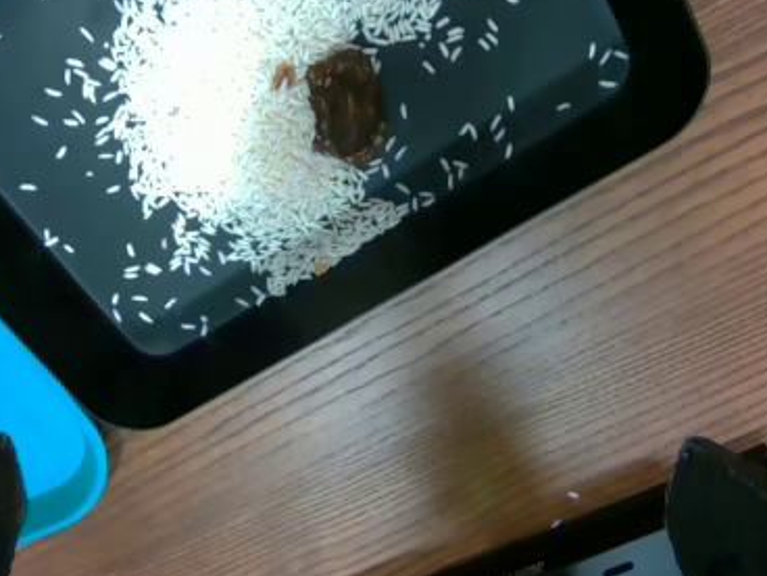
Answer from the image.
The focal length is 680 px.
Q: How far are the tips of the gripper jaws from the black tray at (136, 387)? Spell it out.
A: twenty-three centimetres
